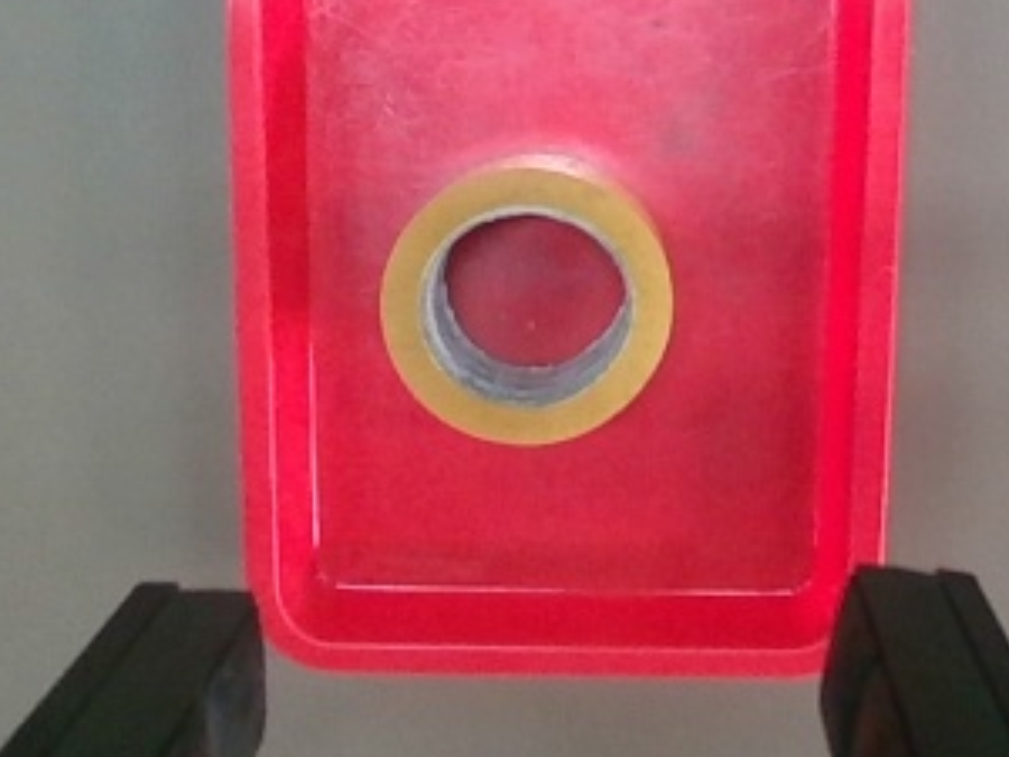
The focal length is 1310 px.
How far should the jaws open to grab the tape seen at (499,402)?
11.2 cm
